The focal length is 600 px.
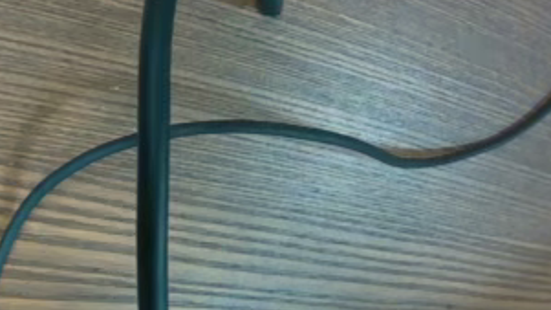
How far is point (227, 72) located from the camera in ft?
0.704

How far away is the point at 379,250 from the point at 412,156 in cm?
4.3

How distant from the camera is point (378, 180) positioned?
262 mm

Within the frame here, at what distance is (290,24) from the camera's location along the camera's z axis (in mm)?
223

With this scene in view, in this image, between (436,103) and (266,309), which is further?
(436,103)

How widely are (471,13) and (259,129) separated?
10.5cm

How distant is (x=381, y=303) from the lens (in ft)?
0.921

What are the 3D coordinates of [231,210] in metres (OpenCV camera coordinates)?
(-0.017, 0.021, 0.228)

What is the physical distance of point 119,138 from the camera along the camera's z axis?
0.198m

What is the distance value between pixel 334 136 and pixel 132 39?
0.299ft

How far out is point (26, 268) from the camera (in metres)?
0.190

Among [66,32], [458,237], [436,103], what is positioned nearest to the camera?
[66,32]

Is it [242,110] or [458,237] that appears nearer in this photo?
[242,110]

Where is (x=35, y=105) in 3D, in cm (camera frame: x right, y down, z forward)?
(-7.6, -1.6, 18.1)

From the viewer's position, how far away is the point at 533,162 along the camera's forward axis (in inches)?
12.18

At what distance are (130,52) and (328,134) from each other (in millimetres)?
87

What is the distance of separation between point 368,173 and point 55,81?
13.5 cm

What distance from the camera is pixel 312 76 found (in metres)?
0.233

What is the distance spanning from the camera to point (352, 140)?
250mm

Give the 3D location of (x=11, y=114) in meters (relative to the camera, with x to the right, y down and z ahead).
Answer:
(-0.082, -0.013, 0.178)

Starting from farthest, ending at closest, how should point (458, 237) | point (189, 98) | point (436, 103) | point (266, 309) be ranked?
1. point (458, 237)
2. point (436, 103)
3. point (266, 309)
4. point (189, 98)

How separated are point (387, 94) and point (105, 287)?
5.31 inches
